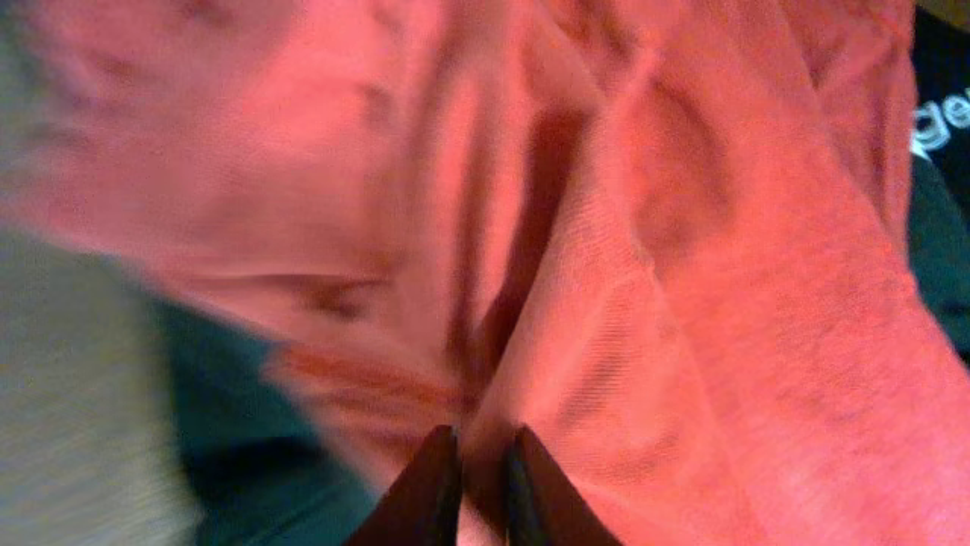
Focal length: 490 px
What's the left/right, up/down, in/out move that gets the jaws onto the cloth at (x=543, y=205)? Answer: right: 1.4 cm / up: 3.8 cm / forward: 3.8 cm
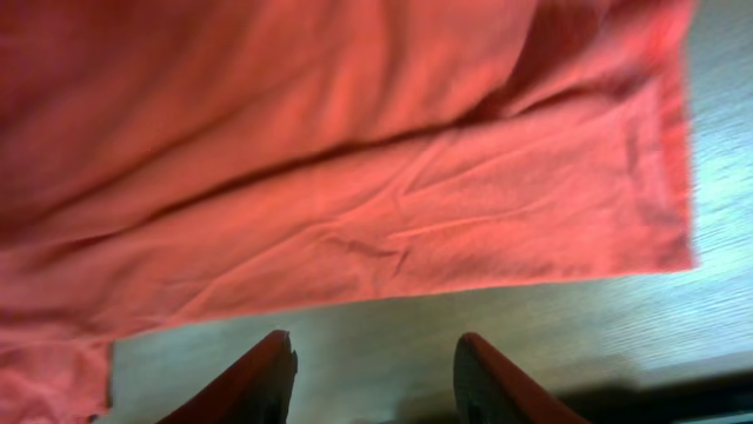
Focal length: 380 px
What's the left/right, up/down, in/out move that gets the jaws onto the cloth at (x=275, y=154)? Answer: left: 5.9 cm / up: 0.7 cm / forward: 14.8 cm
